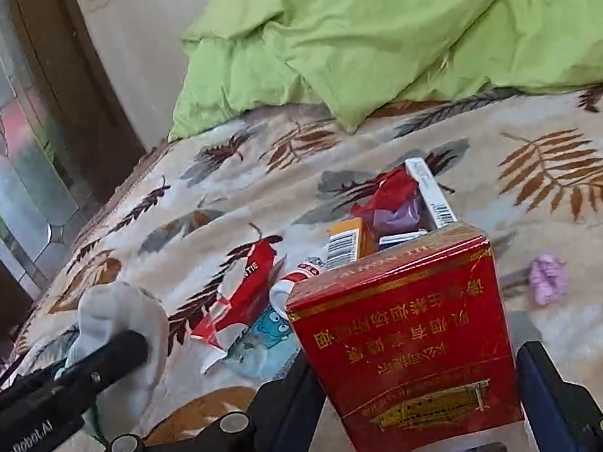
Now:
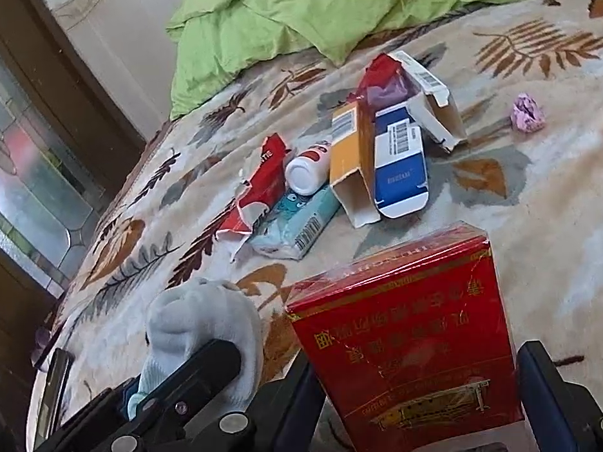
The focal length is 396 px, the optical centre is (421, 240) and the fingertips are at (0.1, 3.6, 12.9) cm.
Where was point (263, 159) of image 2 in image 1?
[247, 272]
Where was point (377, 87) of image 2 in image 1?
[387, 211]
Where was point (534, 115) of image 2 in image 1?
[556, 287]
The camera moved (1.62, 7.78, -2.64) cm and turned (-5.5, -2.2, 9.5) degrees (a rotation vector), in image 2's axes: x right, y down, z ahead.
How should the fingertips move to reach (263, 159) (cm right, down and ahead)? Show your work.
Match in image 1: (247, 272)
Lens distortion: too large to triangulate
Estimated depth ≈ 28.0 cm
Right of the camera ≈ -12.1 cm
Down from the camera ≈ -6.2 cm
From the fingertips = (right, down, depth) - fingertips = (-12.1, -6.2, 28.0) - (0.1, 3.6, 12.9) = (-12.2, -9.8, 15.1) cm
Would the fingertips close on that exact spot? no
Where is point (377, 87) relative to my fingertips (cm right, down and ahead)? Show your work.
Match in image 1: (387, 211)
Lens distortion: too large to triangulate
Estimated depth ≈ 29.4 cm
Right of the camera ≈ -3.4 cm
Down from the camera ≈ -12.1 cm
From the fingertips = (right, down, depth) - fingertips = (-3.4, -12.1, 29.4) - (0.1, 3.6, 12.9) = (-3.5, -15.7, 16.5) cm
Would the fingertips close on that exact spot? no
